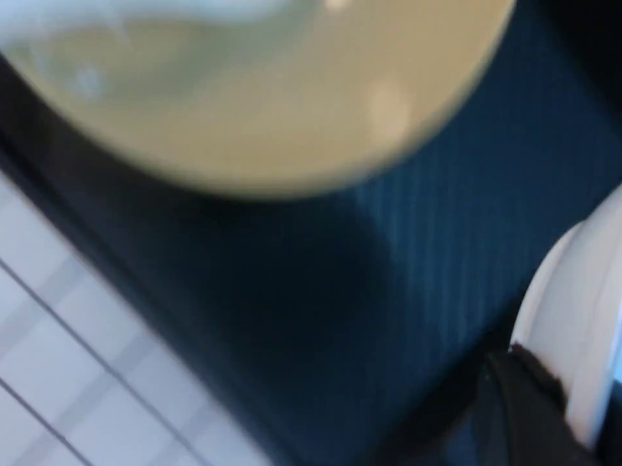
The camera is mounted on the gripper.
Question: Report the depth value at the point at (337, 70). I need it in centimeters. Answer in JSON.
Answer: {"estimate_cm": 27.0}

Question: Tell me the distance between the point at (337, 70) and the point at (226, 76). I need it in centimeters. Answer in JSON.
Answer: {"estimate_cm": 5.2}

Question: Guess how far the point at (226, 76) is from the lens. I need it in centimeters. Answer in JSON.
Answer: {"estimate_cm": 27.8}

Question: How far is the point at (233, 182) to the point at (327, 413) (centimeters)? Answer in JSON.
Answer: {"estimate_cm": 13.6}

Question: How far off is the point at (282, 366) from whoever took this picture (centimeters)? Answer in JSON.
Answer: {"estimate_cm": 29.9}

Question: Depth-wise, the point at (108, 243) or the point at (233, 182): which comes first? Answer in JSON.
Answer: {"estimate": "point at (233, 182)"}

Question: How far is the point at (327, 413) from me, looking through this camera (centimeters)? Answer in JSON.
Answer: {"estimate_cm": 30.1}

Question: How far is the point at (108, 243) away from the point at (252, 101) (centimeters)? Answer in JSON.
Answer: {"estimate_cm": 9.8}

